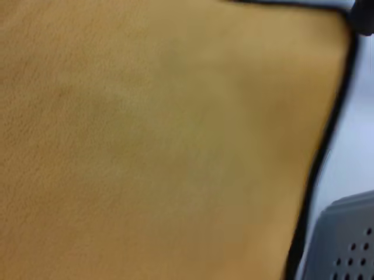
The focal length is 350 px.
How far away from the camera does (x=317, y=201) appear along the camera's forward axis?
1.032ft

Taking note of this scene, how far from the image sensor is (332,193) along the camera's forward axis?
317 millimetres

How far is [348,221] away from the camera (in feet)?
0.884

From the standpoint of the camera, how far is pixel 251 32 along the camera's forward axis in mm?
334

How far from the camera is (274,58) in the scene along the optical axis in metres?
0.329
